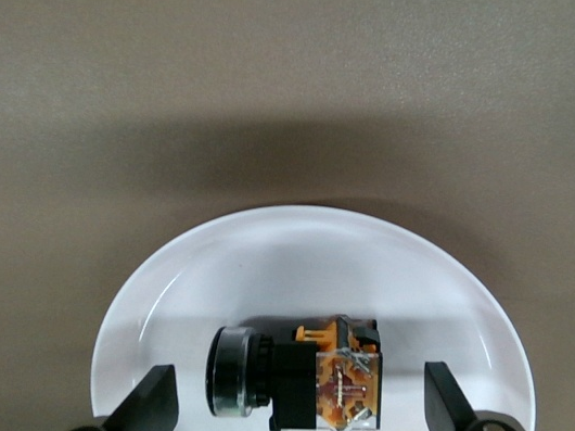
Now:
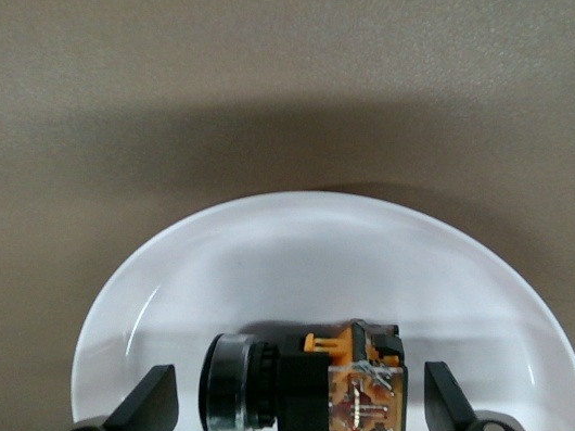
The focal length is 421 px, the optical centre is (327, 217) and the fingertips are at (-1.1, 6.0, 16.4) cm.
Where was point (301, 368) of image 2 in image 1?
[293, 355]
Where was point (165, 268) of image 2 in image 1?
[175, 270]
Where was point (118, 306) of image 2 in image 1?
[134, 302]
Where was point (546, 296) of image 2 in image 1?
[501, 296]
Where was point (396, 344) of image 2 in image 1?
[374, 335]
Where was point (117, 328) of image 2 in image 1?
[132, 322]
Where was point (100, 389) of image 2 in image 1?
[116, 370]
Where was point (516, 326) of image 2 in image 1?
[475, 318]
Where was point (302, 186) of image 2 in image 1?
[295, 200]
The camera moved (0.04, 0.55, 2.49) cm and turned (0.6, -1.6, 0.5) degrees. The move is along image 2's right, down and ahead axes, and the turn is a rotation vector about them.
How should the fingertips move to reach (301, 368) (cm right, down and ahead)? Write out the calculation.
Match in image 1: (293, 355)
Lens distortion: small
Without the rotation = (293, 355) rotated by (-0.6, 1.6, -0.5) degrees = (306, 360)
Parallax in y = 360 - 368 = -8 px, too small to triangulate
Depth by eye ≈ 13.7 cm
Right of the camera = (x - centre x) * depth / focal length = (301 - 327) * 13.7 / 421 = -0.8 cm
Down from the camera = (y - centre y) * depth / focal length = (368 - 217) * 13.7 / 421 = 4.9 cm
From the fingertips = (right, down, depth) - fingertips = (-0.8, 4.9, 13.7) - (-1.1, 6.0, 16.4) = (0.3, -1.1, -2.7) cm
Between the fingers? maybe
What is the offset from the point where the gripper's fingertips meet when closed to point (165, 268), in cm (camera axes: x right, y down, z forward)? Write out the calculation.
Match in image 1: (175, 270)
Lens distortion: small
Without the rotation = (175, 270) rotated by (-0.6, 1.6, -0.5) degrees = (188, 275)
Parallax in x = 188 - 165 = 23 px
Pixels from centre = 188 - 327 = -139 px
Depth = (focal length * move right - pixels from centre * move ahead) / parallax = (421 * 0.04 - (-139) * 2.49) / 23 = (16.84 - (-346.11)) / 23 = 362.95 / 23 = 15.8 cm
Right of the camera = (x - centre x) * depth / focal length = (165 - 327) * 15.8 / 421 = -6.1 cm
Down from the camera = (y - centre y) * depth / focal length = (268 - 217) * 15.8 / 421 = 1.9 cm
From the fingertips = (right, down, depth) - fingertips = (-6.1, 1.9, 15.8) - (-1.1, 6.0, 16.4) = (-5.0, -4.1, -0.6) cm
Between the fingers? no
